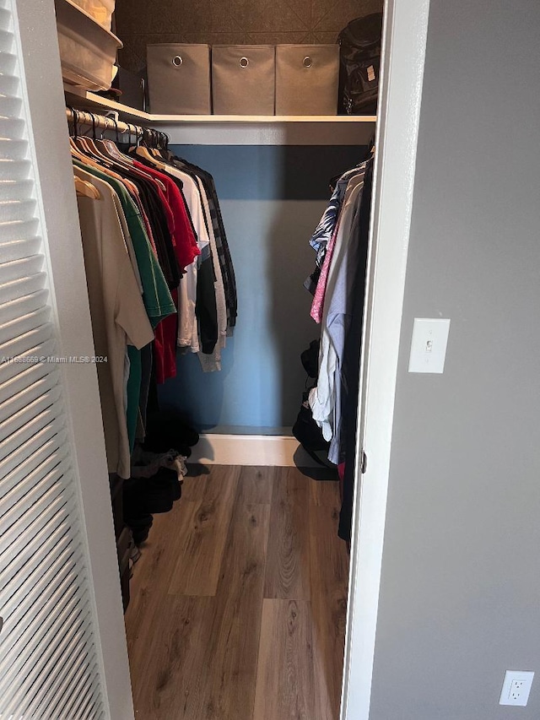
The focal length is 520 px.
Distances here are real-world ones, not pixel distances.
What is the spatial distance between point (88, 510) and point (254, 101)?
178 centimetres

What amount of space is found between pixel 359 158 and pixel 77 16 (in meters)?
1.33

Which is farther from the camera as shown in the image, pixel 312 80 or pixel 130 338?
pixel 312 80

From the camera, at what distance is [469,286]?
97 cm

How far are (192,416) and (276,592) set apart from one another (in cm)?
113

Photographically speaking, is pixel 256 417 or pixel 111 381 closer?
pixel 111 381

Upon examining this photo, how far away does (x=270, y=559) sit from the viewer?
2.18 metres

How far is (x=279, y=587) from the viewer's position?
2033mm

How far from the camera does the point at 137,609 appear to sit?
1926 millimetres

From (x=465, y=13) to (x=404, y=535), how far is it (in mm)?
998

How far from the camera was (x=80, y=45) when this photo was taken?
151cm

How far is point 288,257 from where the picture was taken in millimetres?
2561

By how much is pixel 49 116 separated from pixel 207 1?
1.75 meters

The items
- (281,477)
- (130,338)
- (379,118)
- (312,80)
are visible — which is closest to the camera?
(379,118)

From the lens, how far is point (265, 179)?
2441 millimetres

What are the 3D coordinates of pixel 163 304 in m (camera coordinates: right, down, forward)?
(-0.33, -0.17, 1.60)

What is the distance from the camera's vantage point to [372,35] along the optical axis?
206 cm

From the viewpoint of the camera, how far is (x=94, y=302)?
148 cm

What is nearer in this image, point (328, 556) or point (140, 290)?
point (140, 290)

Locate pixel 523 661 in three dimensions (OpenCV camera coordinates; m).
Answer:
(0.60, 0.71, 1.23)

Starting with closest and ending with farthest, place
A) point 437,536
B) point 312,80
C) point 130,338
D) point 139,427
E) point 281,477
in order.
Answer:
point 437,536
point 130,338
point 139,427
point 312,80
point 281,477

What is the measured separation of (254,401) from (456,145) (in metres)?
2.05

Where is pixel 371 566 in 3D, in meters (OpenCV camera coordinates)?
(0.23, 0.47, 1.18)
